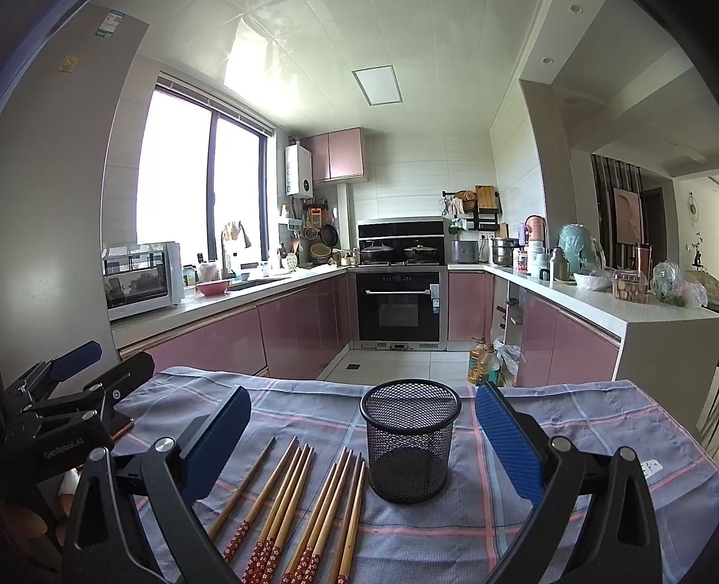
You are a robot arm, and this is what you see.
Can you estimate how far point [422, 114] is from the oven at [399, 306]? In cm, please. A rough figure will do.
188
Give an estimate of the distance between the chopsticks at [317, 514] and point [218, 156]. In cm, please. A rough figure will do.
225
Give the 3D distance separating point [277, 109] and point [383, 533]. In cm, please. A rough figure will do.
265
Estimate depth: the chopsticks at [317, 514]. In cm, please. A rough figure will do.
20
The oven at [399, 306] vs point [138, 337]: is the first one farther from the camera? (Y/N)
Y
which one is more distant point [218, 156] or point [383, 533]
point [218, 156]
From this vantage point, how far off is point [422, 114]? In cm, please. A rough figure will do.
210
